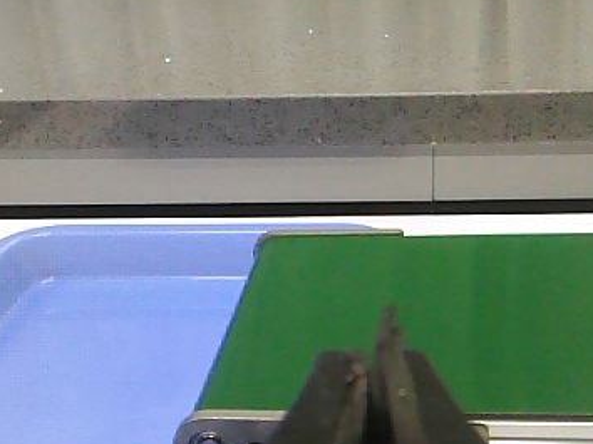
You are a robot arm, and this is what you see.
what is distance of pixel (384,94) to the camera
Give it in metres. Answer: 0.581 meters.
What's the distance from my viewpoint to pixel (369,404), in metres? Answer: 0.115 meters.
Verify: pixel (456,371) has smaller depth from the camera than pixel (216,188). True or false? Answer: True.
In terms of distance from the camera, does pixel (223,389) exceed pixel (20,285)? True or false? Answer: False.
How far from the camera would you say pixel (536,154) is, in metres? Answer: 0.588 meters.
